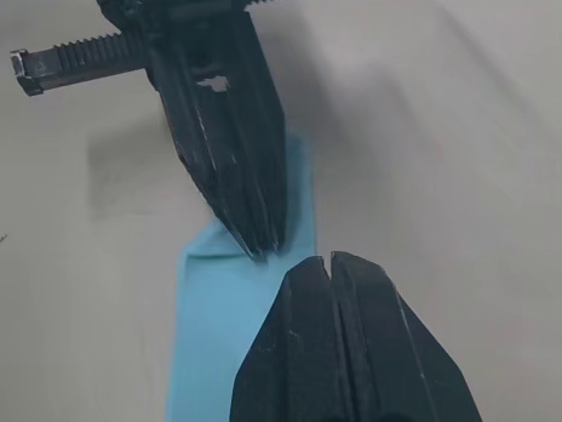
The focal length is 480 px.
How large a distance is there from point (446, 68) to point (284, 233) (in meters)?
0.102

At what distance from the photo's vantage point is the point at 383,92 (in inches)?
7.22

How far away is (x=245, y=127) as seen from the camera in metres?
0.138

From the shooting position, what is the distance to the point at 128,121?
19.2cm

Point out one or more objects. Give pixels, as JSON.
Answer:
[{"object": "strip", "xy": [218, 331]}]

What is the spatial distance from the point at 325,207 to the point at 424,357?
0.291ft

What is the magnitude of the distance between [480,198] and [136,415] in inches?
4.71

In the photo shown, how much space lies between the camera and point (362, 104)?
0.180 metres

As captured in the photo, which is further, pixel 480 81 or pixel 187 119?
pixel 480 81

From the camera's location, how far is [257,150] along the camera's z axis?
0.449ft

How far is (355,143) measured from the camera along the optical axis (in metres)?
0.169

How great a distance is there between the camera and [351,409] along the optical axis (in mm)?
61

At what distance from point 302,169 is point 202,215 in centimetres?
3.7

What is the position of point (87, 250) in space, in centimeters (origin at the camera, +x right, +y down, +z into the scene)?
(-6.4, 1.3, 15.8)

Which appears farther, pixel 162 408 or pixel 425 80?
pixel 425 80

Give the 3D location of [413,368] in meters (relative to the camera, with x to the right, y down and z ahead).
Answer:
(0.018, 0.022, 0.065)

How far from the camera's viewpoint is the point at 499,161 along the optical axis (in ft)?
0.517
